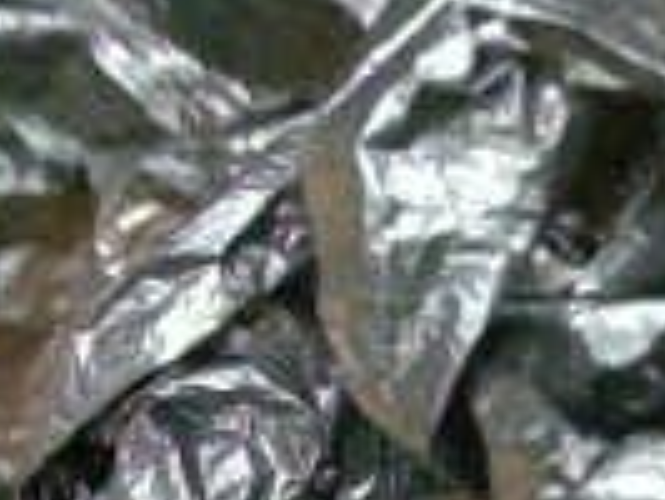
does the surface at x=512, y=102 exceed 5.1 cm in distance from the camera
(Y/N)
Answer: Y
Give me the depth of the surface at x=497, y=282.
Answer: The surface at x=497, y=282 sits about 7.9 cm away.
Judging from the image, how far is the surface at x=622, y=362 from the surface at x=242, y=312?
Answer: Around 5.7 cm.
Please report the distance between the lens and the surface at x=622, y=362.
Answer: 7.4 cm or so.
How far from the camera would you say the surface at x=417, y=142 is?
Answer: Roughly 8.4 cm from the viewpoint.
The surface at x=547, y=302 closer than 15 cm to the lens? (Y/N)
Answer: Y
